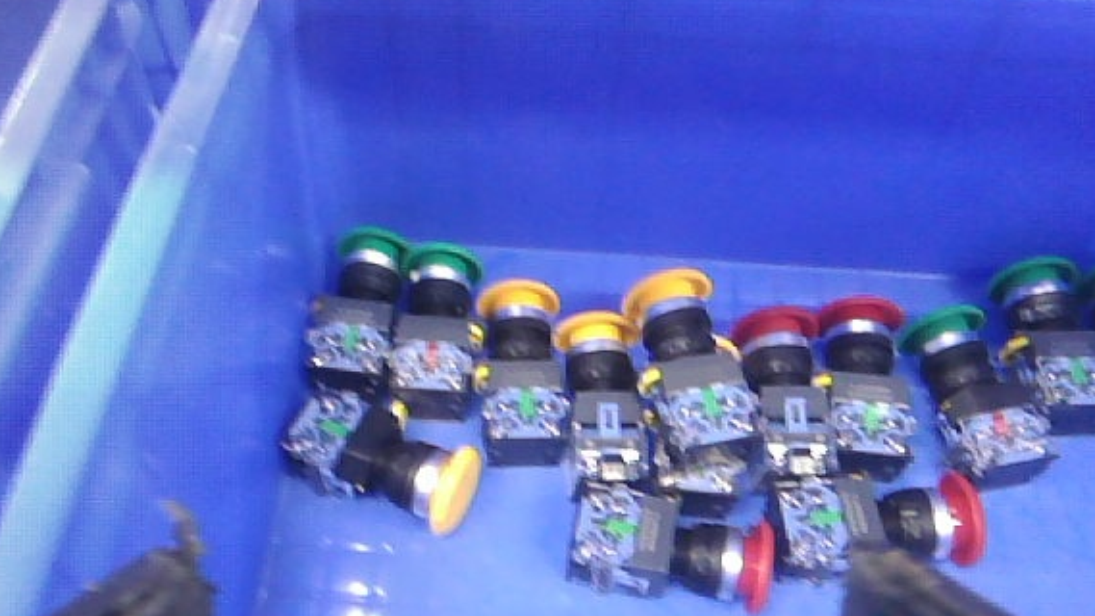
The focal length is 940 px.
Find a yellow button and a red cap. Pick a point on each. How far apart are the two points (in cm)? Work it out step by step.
Yellow button: pixel (457, 489), depth ≈ 37.9 cm
Red cap: pixel (786, 318), depth ≈ 41.4 cm
Difference across the image ≈ 15.9 cm
Depth difference = 41.4 - 37.9 = 3.5 cm
Straight-line distance = √(difference across the image² + depth difference²) = √(15.9² + 3.5²) = 16.3 cm
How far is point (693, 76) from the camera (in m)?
0.381
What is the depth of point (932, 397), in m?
0.426
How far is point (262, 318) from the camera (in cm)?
36.1
